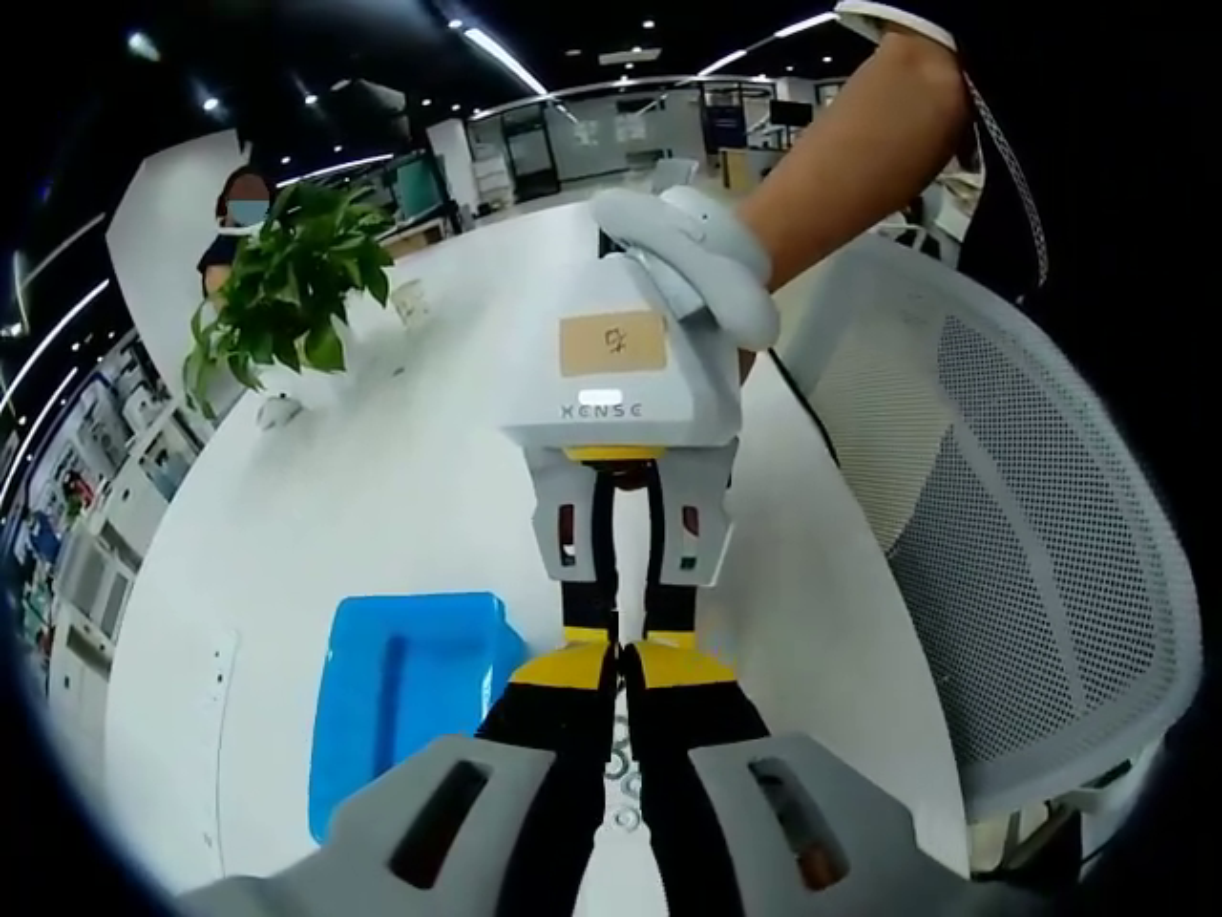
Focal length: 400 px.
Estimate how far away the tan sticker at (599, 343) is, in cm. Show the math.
True size ≈ 2.5 cm
Endpoints: (560, 347), (664, 339)
Size in pixels = √((664 − 560)² + (347 − 339)²) = 104 px
Distance = focal length × true size ÷ size in pixels = 400 × 2.5 ÷ 104 = 9.6 cm
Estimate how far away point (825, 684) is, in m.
0.177
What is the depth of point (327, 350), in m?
0.409
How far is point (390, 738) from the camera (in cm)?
18.1
